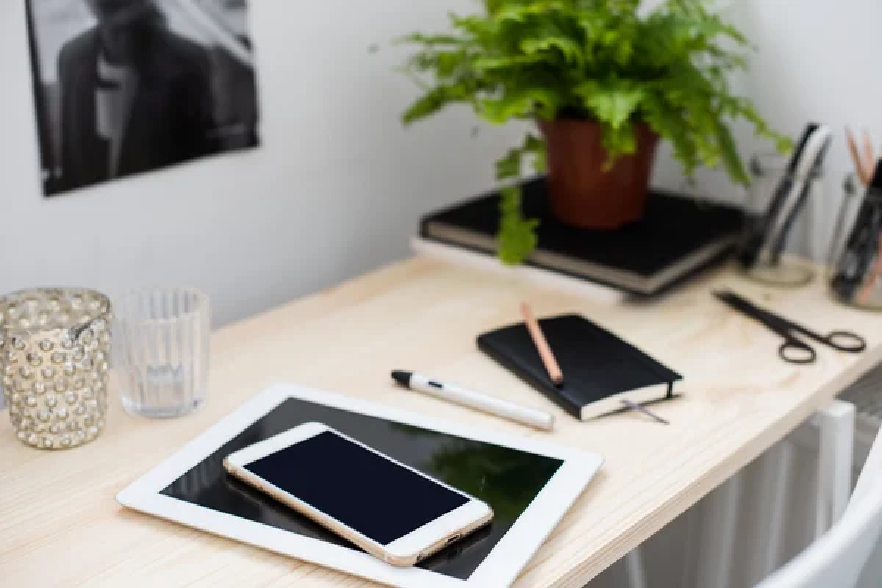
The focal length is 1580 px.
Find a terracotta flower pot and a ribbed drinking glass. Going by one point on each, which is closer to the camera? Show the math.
Terracotta flower pot: at (590, 177), depth ≈ 138.9 cm
Ribbed drinking glass: at (163, 350), depth ≈ 115.2 cm
Comparison: 115.2 < 138.9
Closer to the camera: ribbed drinking glass
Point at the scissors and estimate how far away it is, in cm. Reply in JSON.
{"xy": [791, 331], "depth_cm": 130.2}
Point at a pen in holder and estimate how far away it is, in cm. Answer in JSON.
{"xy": [776, 218], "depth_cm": 139.7}
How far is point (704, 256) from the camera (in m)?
1.40
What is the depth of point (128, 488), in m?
1.07
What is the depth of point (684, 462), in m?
1.12
